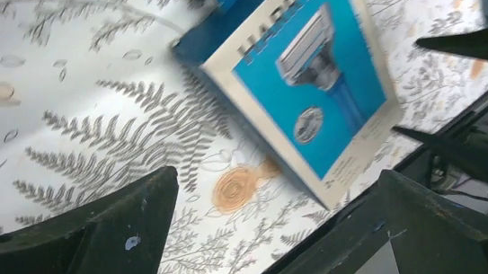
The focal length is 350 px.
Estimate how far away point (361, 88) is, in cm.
26.9
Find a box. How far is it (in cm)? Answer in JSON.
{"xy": [288, 50], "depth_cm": 20.7}
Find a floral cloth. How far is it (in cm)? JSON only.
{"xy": [101, 109], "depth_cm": 18.4}
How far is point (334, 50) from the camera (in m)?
0.232
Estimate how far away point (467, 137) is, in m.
0.549
